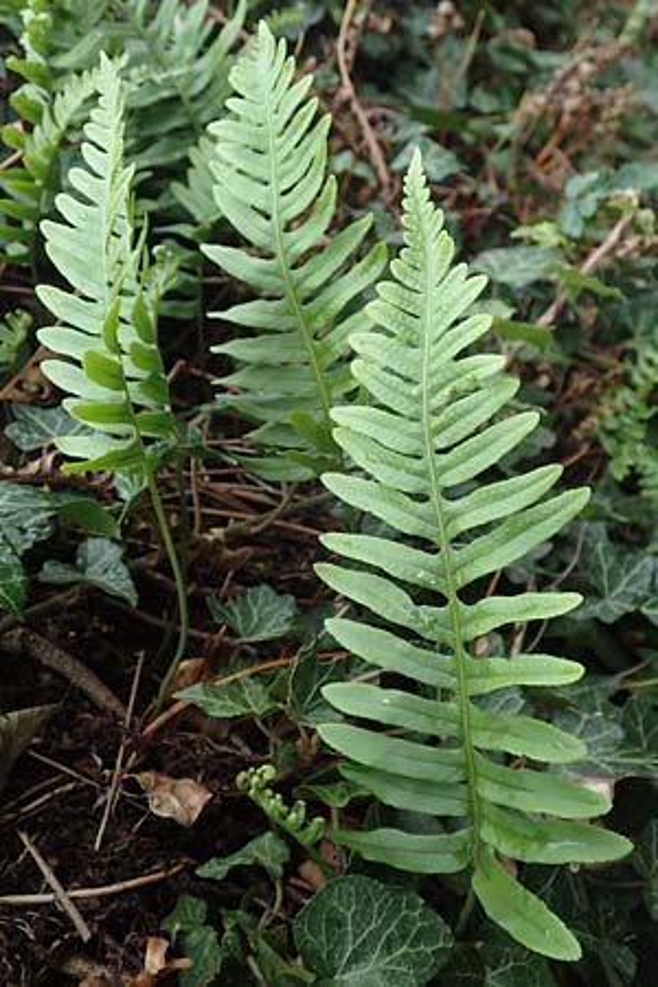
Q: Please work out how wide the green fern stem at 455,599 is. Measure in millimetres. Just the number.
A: 2
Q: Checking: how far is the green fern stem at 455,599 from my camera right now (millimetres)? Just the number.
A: 561
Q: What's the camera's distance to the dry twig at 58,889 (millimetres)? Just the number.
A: 596
